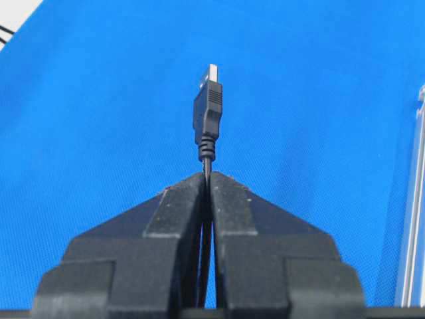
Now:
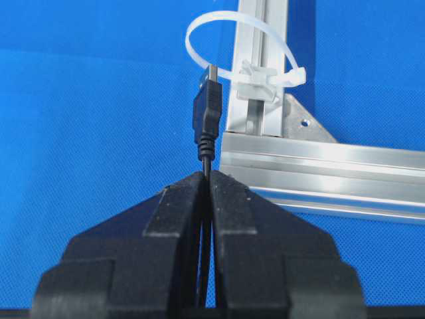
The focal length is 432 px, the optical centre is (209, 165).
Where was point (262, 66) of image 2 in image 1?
out of view
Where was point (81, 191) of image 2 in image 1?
out of view
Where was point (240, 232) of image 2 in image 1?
on the gripper
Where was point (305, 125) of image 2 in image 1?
out of view
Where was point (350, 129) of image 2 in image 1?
out of view
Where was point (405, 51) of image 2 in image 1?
out of view
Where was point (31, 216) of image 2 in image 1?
out of view
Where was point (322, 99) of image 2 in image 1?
out of view
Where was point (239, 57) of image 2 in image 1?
out of view
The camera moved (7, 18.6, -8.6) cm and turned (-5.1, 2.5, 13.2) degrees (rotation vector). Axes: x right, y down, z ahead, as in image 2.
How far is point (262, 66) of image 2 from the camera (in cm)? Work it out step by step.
Match in image 1: out of view, so can't triangulate
Estimated depth ≈ 23.8 cm
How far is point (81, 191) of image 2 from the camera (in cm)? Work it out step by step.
Match in image 1: out of view, so can't triangulate
Estimated depth ≈ 23.7 cm
